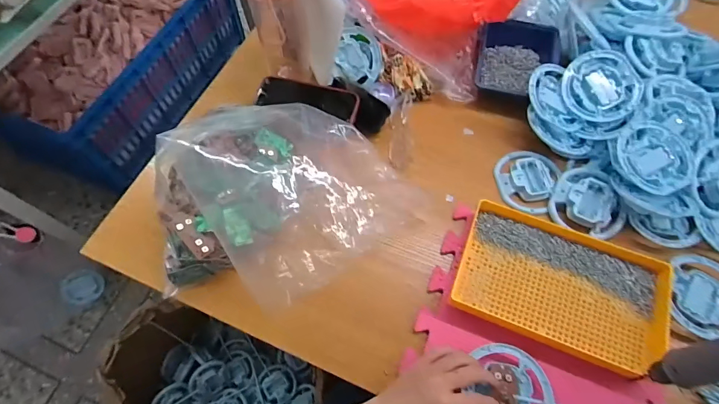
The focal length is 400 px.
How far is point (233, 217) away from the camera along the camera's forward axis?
51.5cm

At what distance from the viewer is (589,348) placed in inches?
18.66

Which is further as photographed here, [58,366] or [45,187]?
[45,187]

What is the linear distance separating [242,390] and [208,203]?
0.74 metres

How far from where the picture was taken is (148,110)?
1284mm

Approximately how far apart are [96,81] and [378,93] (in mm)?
994

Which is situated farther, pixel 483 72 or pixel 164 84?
pixel 164 84

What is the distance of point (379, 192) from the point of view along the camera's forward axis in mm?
557

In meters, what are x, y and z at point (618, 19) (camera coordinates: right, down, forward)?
(0.440, -0.310, 0.674)

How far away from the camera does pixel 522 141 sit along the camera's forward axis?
2.114ft

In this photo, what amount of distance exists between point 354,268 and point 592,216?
33.6cm

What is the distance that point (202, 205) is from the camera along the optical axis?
51.1 cm

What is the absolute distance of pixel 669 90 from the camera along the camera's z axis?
0.59 m

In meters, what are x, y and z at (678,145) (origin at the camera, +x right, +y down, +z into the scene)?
(0.447, -0.079, 0.557)

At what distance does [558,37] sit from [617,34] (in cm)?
11.0

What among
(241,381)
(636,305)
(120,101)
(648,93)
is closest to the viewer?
(636,305)

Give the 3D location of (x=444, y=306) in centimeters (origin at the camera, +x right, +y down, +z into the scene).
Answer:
(10.9, 13.3, 50.8)

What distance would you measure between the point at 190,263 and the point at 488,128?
0.49 metres

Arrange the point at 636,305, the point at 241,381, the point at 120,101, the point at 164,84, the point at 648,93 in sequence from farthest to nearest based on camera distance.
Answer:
the point at 164,84, the point at 120,101, the point at 241,381, the point at 648,93, the point at 636,305

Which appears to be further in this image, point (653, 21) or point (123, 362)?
point (123, 362)

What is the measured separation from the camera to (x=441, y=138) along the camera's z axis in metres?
0.62

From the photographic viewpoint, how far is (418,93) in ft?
2.13

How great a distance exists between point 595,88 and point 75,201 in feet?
5.32
